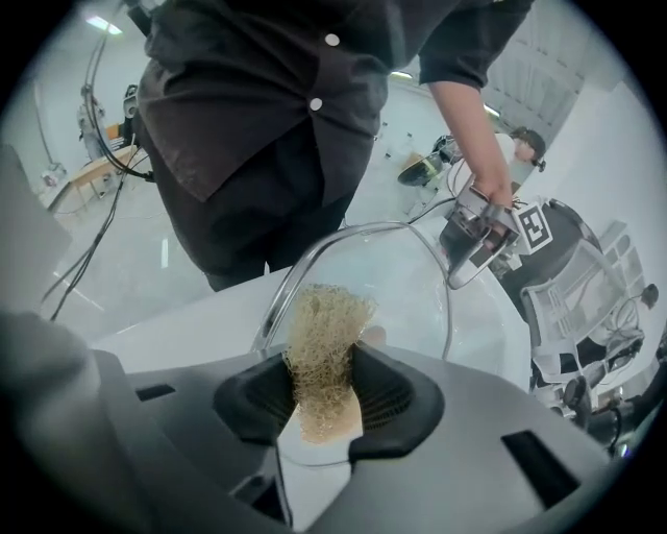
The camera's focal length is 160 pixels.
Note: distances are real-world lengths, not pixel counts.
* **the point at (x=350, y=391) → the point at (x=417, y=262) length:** 27.8cm
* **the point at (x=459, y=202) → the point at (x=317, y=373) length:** 27.4cm
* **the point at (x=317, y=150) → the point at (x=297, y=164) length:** 2.8cm
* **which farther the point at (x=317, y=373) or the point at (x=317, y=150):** the point at (x=317, y=150)
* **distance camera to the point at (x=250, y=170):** 15.3cm
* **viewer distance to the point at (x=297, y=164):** 16.8cm
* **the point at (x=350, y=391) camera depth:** 8.9cm
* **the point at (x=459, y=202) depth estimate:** 19.0cm
